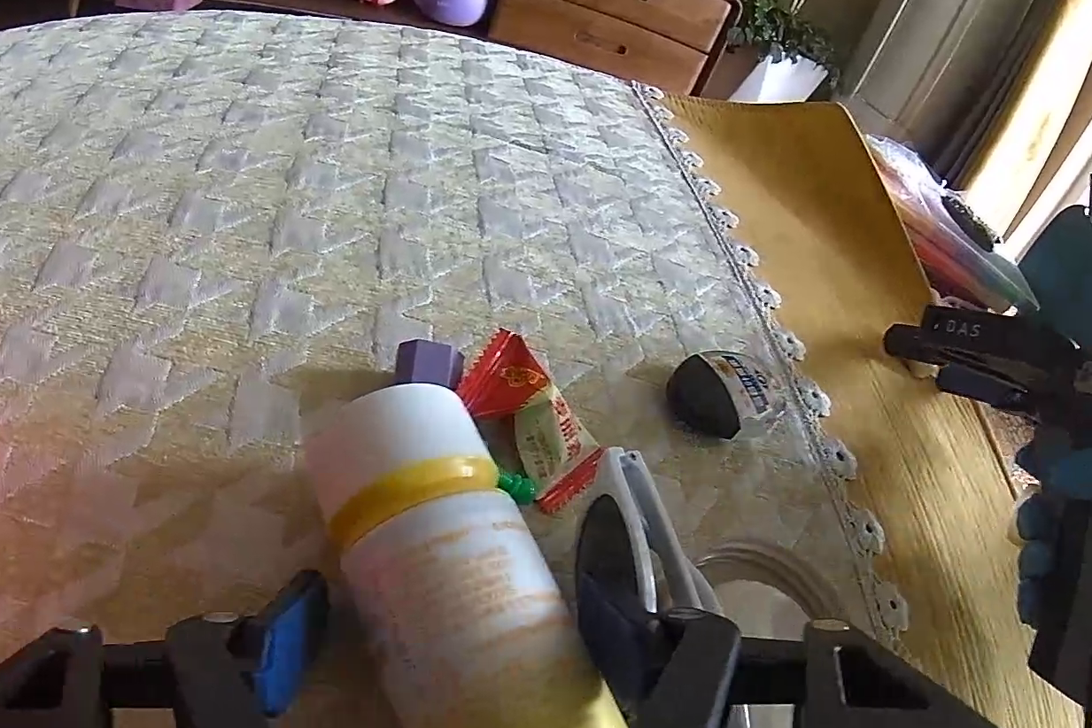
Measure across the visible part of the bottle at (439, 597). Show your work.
Real span ~ 4.0 cm
Edge pixels: (366, 633), (539, 549)
Apparent span = sqrt((539 - 366)**2 + (633 - 549)**2) = 192 px
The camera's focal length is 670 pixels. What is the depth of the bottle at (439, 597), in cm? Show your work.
Distance from the camera = focal length * real span / apparent span = 670 * 4.0 / 192 = 14.0 cm
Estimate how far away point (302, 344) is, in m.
0.215
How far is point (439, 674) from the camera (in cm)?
12.0
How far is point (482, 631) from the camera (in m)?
0.121
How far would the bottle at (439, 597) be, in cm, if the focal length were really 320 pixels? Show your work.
Distance from the camera = focal length * real span / apparent span = 320 * 4.0 / 192 = 6.7 cm
